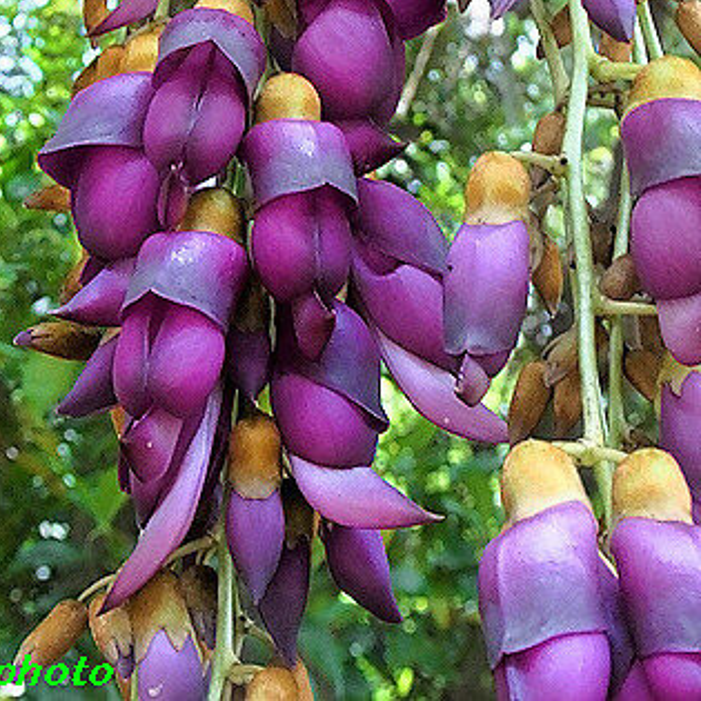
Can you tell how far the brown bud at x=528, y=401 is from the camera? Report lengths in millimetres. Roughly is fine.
The z-distance from the camera to the brown bud at x=528, y=401 is 502 mm.
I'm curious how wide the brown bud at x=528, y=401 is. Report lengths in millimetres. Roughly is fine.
Measured across, the brown bud at x=528, y=401 comes to 7 mm.
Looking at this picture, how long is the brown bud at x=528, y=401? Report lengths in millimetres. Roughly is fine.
Based on the photo, the length of the brown bud at x=528, y=401 is estimated at 19 mm.
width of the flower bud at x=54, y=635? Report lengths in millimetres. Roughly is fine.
The span of the flower bud at x=54, y=635 from edge to edge is 9 mm.
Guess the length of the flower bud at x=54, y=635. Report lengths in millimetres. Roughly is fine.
Physically, the flower bud at x=54, y=635 is about 20 mm in length.
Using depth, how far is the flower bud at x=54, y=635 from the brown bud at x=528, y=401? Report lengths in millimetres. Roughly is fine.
The distance of the flower bud at x=54, y=635 from the brown bud at x=528, y=401 is about 122 mm.
